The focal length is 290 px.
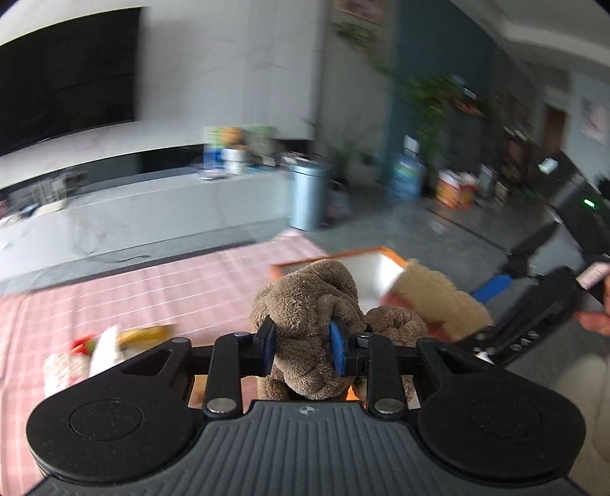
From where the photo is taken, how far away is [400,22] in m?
1.749

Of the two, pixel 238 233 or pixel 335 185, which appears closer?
pixel 238 233

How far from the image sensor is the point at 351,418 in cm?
5.6

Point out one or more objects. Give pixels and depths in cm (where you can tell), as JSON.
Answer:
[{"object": "orange-rimmed white box", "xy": [365, 267], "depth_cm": 47.4}, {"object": "brown plush toy", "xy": [305, 305], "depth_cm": 13.5}, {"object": "white cloth", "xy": [104, 343], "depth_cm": 26.5}, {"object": "pink-and-white knitted toy", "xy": [65, 369]}]

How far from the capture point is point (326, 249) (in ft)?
5.111

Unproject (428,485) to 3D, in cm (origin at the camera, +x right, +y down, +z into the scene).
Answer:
(2.3, 4.4, 3.7)

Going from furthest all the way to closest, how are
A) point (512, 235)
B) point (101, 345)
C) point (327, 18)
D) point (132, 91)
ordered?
point (512, 235) → point (327, 18) → point (132, 91) → point (101, 345)

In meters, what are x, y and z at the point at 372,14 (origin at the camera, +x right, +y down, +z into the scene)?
(0.527, -1.917, 1.617)

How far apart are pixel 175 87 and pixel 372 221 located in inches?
60.86

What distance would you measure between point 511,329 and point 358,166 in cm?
227.8

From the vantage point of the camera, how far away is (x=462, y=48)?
220.0cm

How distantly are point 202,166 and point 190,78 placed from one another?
57.4 centimetres

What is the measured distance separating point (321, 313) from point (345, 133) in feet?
7.151

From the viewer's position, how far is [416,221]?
2054 mm

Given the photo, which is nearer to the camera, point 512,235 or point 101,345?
point 101,345

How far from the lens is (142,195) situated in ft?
4.185

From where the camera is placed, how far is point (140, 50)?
0.999 m

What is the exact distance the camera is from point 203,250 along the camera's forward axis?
4.713 ft
